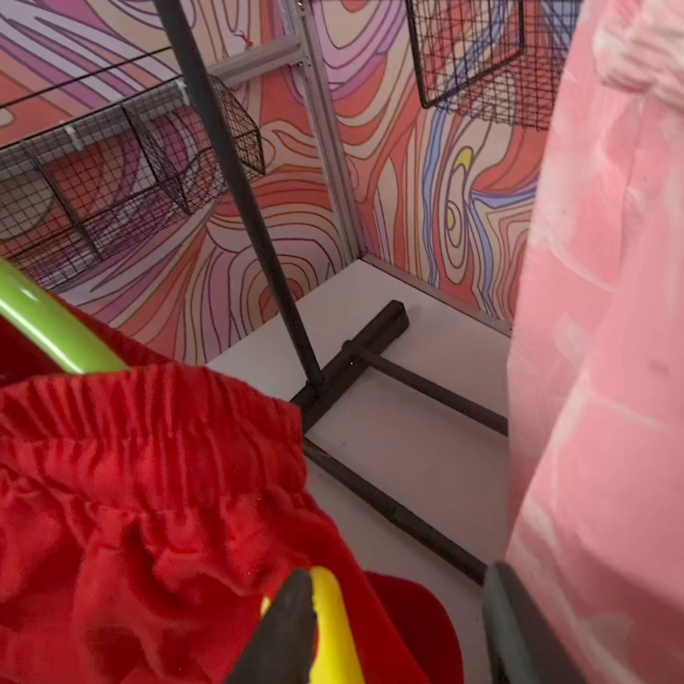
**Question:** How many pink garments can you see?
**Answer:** I can see one pink garment.

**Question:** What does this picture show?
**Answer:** It shows a red elasticated garment and a pink garment near a dark metal rack frame, with black wire baskets against a wall covered in a colorful swirling pattern.

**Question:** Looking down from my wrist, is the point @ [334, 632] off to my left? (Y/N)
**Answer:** Y

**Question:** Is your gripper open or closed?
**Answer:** My gripper is open.

